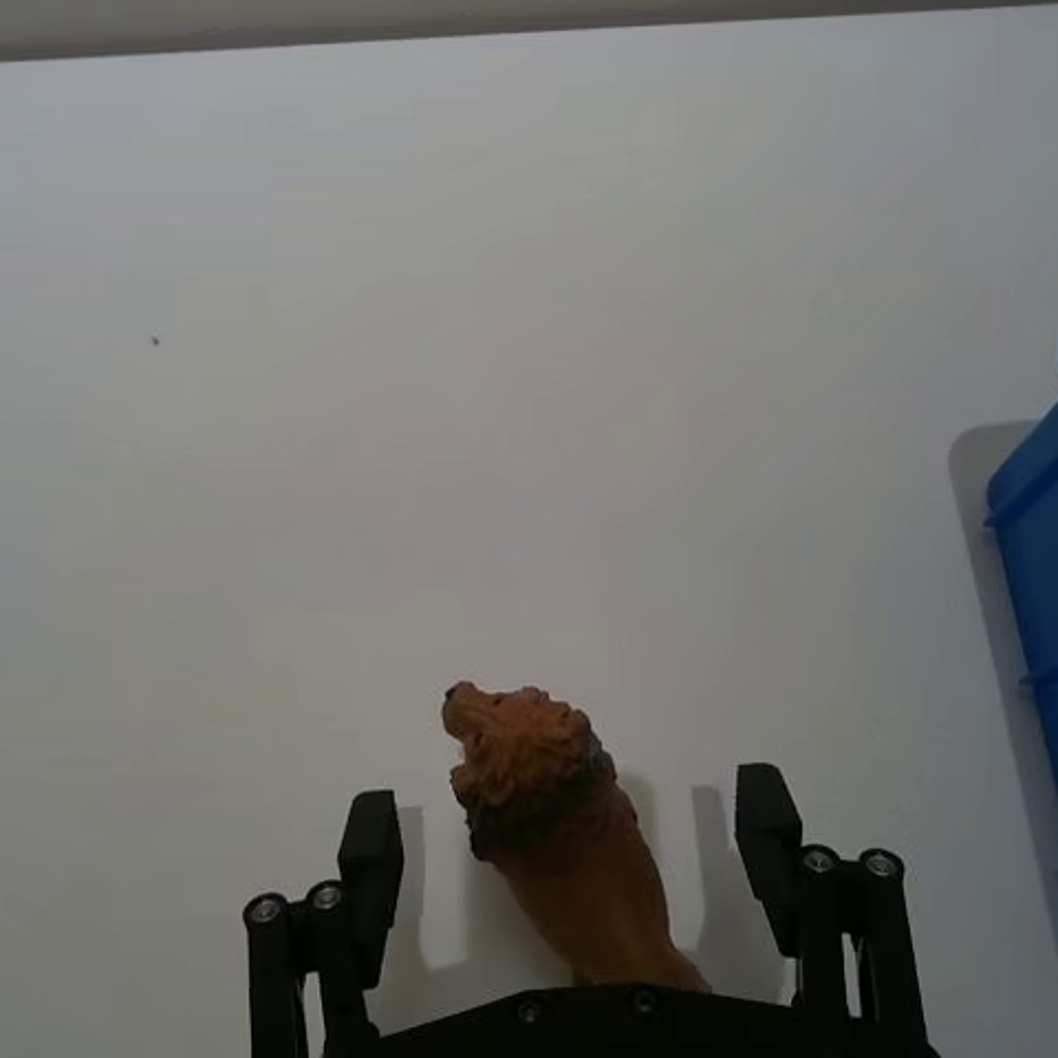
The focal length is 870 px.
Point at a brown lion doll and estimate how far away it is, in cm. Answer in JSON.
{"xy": [552, 821], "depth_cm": 15.0}
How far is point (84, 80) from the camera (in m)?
0.302
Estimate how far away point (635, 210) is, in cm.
28.5
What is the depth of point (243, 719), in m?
0.219
